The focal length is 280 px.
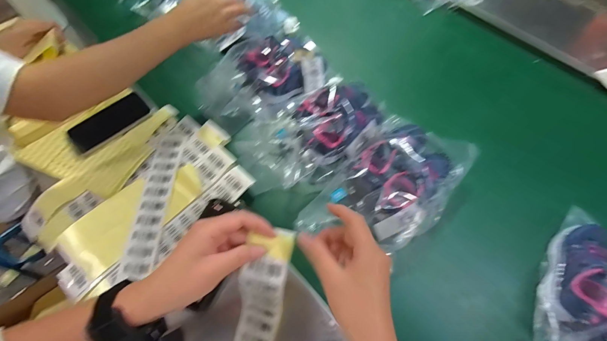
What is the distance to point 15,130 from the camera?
530 millimetres

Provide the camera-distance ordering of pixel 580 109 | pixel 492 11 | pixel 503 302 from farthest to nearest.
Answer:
pixel 492 11, pixel 580 109, pixel 503 302

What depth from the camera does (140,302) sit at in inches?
10.45

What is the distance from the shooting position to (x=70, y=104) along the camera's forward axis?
41.8cm

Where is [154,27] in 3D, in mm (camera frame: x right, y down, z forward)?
(-235, -225, 440)

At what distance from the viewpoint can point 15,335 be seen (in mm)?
260

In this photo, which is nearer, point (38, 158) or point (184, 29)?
point (184, 29)

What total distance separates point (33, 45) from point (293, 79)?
1.898 feet

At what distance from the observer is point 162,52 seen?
1.548 ft

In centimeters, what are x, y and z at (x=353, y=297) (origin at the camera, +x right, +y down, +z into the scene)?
(4.8, 12.2, 26.8)

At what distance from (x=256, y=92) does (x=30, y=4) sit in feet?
3.689

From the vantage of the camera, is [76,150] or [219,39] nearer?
[76,150]

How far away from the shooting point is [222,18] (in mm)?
499

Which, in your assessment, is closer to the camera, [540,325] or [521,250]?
[540,325]

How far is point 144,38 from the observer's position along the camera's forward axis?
0.438 m

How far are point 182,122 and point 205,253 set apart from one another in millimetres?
358

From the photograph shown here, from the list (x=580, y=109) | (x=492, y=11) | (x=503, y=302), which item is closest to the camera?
(x=503, y=302)

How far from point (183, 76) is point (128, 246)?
17.57 inches

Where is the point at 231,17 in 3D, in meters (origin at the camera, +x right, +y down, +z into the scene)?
(-0.132, -0.280, 0.512)

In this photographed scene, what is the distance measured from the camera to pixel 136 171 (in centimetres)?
51.3

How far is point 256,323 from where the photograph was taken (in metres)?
0.377

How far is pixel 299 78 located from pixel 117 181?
1.308ft

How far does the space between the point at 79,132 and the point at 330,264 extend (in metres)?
0.576
